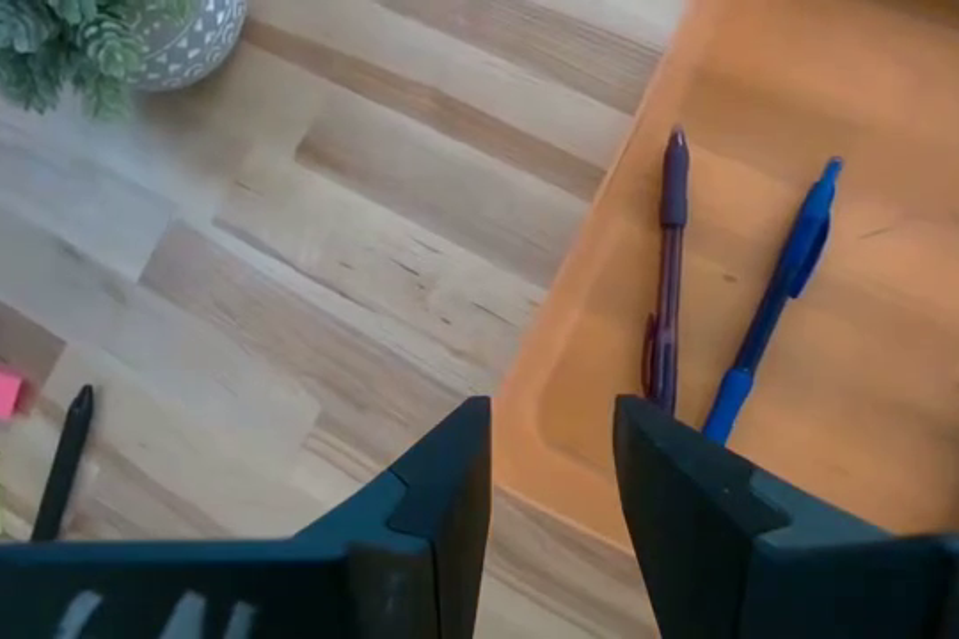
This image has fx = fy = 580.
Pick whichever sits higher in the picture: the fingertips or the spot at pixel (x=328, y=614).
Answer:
the fingertips
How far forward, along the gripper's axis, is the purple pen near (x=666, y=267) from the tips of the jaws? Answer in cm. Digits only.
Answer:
14.8
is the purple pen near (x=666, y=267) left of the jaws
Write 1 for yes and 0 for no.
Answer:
0
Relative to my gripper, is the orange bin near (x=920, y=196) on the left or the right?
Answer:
right
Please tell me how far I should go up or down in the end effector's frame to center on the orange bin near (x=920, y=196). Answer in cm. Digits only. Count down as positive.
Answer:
-2.0
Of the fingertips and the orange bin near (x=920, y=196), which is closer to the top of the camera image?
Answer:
the orange bin near (x=920, y=196)
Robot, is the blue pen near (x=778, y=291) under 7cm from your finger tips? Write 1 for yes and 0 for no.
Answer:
0
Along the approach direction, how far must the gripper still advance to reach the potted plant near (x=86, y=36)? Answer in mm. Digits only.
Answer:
132
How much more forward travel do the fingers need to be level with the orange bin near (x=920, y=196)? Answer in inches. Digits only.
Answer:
5.9
